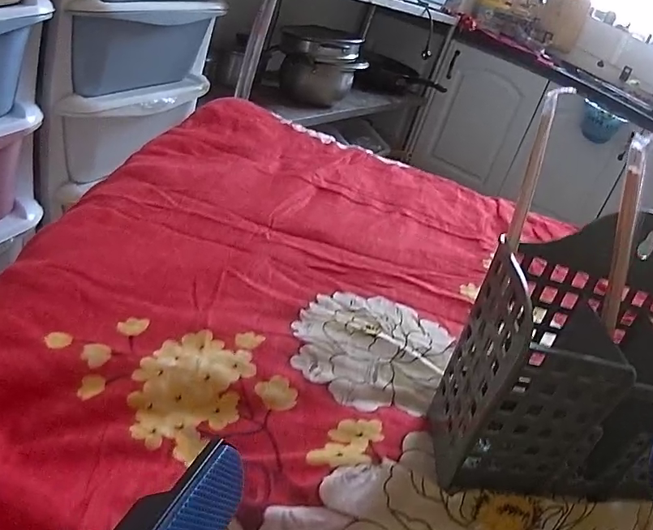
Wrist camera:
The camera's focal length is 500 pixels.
Could you figure out which of the spot at pixel (186, 241) and the spot at pixel (349, 198) is farther away? Answer: the spot at pixel (349, 198)
I need to know if the spot at pixel (520, 10) is closer than 3000mm to the camera. Write 1 for yes and 0 for no. Answer: 1
Along the viewing direction, how far away is the spot at pixel (247, 158)? Answer: approximately 529mm
Could you estimate how far the spot at pixel (180, 322) is from the camera? Answer: approximately 299mm
